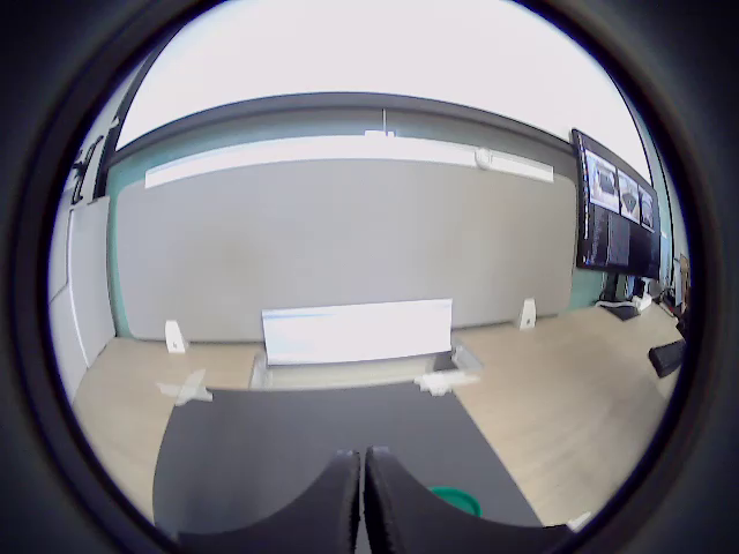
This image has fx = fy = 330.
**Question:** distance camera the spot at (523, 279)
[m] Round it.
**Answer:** Approx. 0.58 m

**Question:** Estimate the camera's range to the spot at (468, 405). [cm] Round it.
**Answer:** Approx. 38 cm

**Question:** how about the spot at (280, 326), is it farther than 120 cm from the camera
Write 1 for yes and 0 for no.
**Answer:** 0

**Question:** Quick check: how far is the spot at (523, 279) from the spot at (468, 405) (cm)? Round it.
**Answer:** Approx. 31 cm

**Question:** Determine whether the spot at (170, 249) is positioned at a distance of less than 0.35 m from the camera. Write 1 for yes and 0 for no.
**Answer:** 0

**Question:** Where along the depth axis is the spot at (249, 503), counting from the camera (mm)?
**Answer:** Approx. 203 mm

